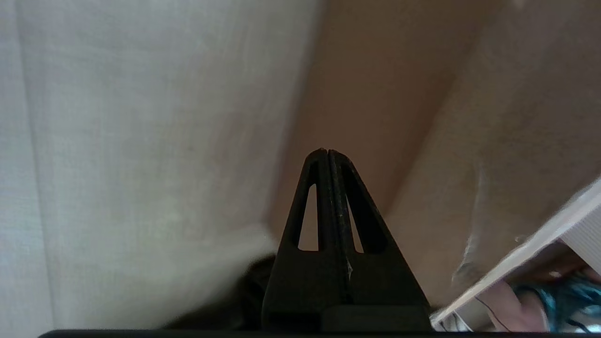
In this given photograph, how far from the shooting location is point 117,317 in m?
0.305

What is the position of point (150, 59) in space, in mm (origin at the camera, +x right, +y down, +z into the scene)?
(-69, -53, 141)

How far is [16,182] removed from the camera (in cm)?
14.4

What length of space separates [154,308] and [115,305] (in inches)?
2.30

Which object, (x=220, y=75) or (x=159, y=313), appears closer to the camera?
(x=220, y=75)

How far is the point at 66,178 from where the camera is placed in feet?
0.514

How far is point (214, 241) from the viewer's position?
29.6cm

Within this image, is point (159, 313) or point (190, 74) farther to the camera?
point (159, 313)

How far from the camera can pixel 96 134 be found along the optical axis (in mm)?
149

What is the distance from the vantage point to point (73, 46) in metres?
0.121

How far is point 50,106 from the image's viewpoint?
129 mm

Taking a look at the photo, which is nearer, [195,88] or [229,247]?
[195,88]

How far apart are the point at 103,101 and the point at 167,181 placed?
7.1 centimetres

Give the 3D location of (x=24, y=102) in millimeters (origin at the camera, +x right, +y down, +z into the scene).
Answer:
(-110, -28, 122)

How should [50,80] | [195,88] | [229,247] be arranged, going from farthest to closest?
[229,247] > [195,88] > [50,80]

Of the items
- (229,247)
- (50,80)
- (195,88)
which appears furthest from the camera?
(229,247)

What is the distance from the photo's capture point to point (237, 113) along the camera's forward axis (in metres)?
0.193

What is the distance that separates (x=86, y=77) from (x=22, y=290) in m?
0.167

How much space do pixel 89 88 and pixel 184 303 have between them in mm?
313

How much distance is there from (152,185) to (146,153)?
0.090 feet

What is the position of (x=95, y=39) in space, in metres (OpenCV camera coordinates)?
(-0.083, -0.054, 0.124)

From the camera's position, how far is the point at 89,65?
128mm

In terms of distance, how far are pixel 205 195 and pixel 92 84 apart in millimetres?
117
